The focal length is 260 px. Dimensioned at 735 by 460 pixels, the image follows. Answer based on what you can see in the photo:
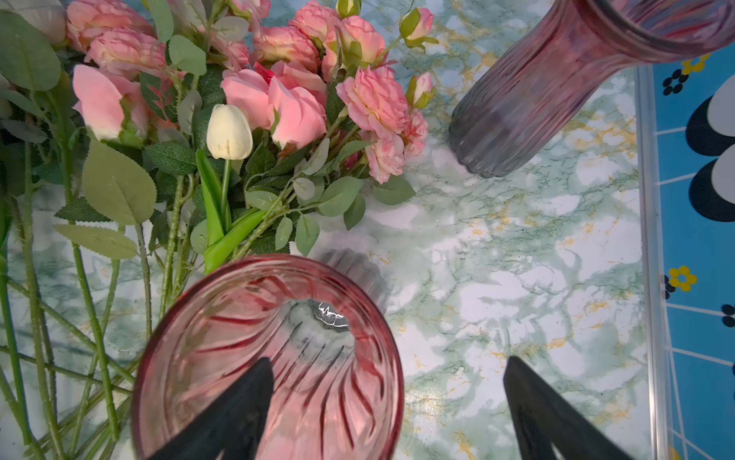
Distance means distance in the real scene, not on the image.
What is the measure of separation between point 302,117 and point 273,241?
0.396 feet

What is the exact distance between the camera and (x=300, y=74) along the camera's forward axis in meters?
0.25

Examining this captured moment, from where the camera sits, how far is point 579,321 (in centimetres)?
32.5

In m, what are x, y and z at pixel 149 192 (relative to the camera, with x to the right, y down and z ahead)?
(-0.219, -0.029, 0.241)

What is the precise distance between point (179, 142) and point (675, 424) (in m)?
0.69

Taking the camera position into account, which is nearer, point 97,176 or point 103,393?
point 97,176

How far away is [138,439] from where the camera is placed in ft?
0.29

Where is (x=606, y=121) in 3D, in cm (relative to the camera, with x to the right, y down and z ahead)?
(31.2, -13.4, 35.7)

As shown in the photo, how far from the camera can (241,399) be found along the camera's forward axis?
83 millimetres

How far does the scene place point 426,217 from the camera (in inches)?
12.79

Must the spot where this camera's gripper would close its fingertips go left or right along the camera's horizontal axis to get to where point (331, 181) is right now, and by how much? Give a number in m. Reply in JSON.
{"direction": "left", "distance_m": 0.052}

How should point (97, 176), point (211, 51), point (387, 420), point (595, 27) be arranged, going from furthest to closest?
point (211, 51)
point (97, 176)
point (595, 27)
point (387, 420)

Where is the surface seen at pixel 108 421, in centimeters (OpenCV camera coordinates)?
(-27.9, 18.7, 26.3)

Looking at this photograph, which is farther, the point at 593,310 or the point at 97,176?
the point at 593,310

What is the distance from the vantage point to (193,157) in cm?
25.3

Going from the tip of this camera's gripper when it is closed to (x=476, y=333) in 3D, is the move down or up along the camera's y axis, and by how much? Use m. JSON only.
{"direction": "down", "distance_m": 0.073}

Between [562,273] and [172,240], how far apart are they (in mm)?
453

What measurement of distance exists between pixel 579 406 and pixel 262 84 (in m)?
0.49

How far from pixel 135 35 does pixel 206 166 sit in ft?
0.53

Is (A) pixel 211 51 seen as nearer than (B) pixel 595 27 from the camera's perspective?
No

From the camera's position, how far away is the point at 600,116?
0.36 meters

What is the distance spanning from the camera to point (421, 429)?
0.30 m

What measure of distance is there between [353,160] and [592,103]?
0.35m

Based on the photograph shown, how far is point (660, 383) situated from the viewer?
34.2cm

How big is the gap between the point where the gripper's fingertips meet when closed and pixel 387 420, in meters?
0.03

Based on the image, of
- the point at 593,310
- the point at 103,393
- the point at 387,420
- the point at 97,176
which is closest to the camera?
the point at 387,420

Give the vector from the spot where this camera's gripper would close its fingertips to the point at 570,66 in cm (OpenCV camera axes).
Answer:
(12.2, -14.7, 7.2)
